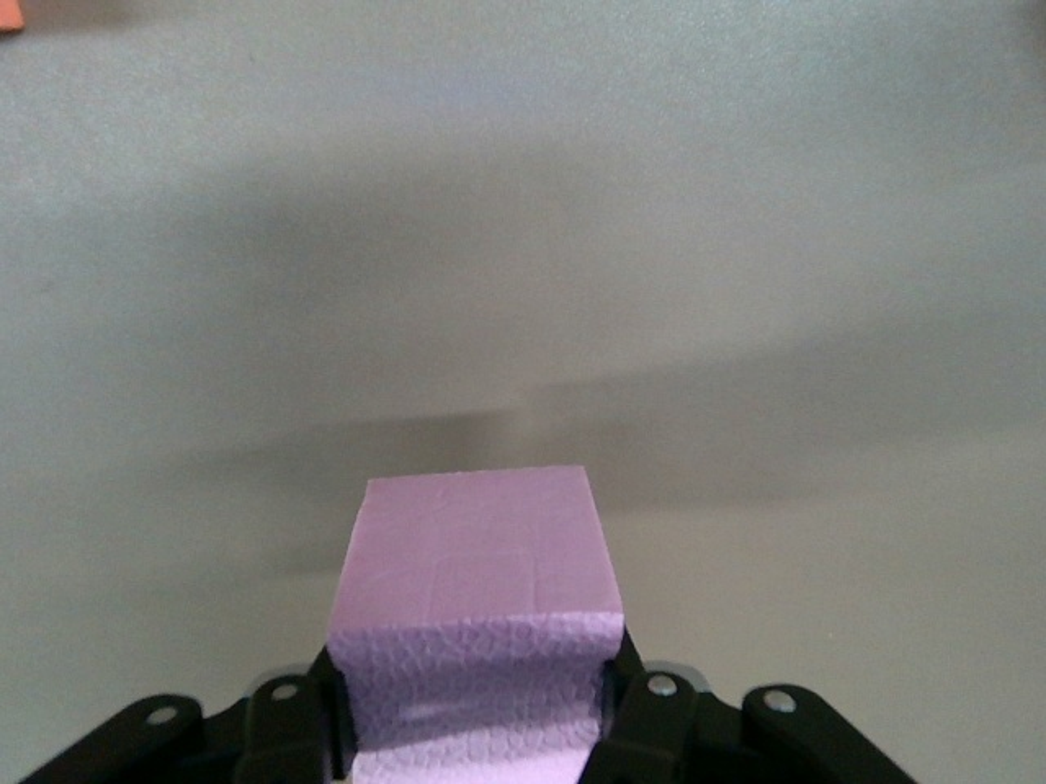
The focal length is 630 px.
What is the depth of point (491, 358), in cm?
23.4
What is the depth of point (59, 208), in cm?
21.2
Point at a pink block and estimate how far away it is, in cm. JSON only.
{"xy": [478, 619], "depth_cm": 11.6}
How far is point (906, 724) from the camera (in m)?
0.32
